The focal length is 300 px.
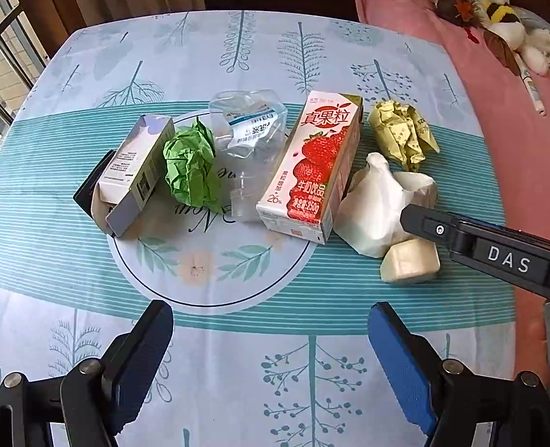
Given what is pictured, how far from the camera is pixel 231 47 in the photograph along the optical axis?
0.349 metres

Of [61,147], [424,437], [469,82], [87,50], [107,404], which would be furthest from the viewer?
[469,82]

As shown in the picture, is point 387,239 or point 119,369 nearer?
point 119,369

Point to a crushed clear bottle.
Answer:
(249, 139)

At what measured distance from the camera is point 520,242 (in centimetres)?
9.8

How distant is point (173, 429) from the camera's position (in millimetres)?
193

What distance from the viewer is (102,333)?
8.55 inches

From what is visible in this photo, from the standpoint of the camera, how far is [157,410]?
198 mm

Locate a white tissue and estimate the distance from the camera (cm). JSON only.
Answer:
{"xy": [377, 202], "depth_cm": 22.8}

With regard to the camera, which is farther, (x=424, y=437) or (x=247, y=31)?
(x=247, y=31)

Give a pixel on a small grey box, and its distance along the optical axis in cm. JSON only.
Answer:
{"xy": [133, 174], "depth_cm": 22.0}

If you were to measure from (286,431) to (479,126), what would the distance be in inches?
16.89

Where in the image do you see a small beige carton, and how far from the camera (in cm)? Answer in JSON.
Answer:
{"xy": [410, 261], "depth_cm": 19.5}

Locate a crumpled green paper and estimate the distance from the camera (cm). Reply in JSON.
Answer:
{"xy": [190, 167], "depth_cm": 21.2}

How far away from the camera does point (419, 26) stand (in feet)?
2.039

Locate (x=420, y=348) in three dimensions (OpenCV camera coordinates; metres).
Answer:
(0.048, 0.041, 0.084)

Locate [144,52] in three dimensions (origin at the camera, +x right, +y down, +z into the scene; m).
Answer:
(-0.185, -0.246, 0.345)

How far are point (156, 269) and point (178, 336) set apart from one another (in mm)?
60

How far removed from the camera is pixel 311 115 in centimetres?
25.6

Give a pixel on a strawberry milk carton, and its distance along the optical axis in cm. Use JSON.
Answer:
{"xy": [312, 168], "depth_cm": 22.7}

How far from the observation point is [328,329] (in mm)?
230

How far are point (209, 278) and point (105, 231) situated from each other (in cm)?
9.9

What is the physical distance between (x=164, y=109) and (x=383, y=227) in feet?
0.859
